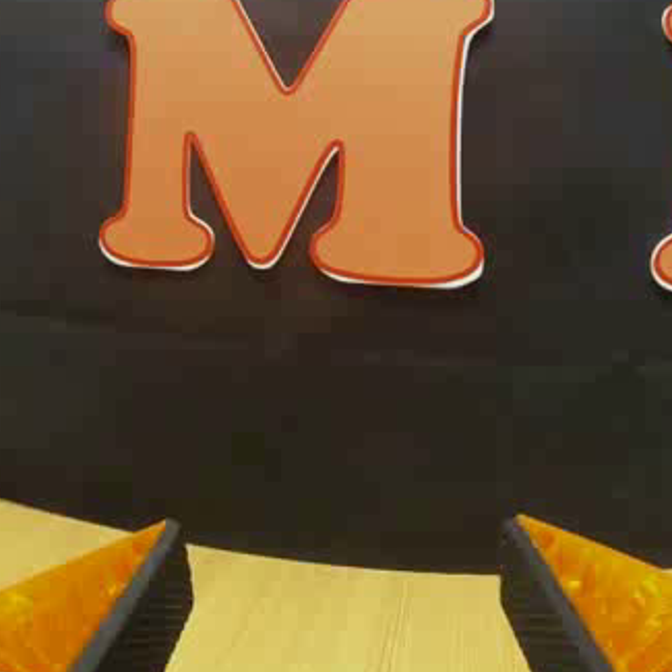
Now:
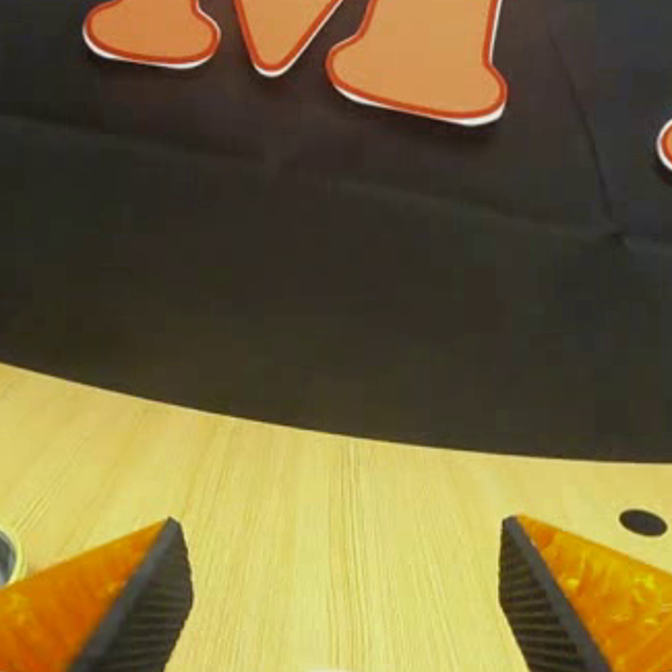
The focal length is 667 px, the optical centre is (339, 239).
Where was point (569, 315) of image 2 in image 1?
[597, 445]
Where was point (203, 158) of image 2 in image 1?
[224, 341]
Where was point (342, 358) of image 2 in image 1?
[385, 507]
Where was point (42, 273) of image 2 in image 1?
[107, 448]
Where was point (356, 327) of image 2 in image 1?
[392, 479]
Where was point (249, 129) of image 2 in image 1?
[257, 316]
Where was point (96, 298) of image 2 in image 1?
[157, 468]
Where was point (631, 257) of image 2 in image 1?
[649, 381]
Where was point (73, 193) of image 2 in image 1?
[121, 379]
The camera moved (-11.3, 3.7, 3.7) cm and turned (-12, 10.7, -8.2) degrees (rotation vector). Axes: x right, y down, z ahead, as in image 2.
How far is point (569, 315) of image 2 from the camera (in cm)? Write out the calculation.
In image 1: (597, 445)
Lens distortion: too large to triangulate
Depth ≈ 60.8 cm
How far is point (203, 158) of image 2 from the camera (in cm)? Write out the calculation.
In image 1: (224, 341)
Lens distortion: too large to triangulate
Depth ≈ 56.5 cm
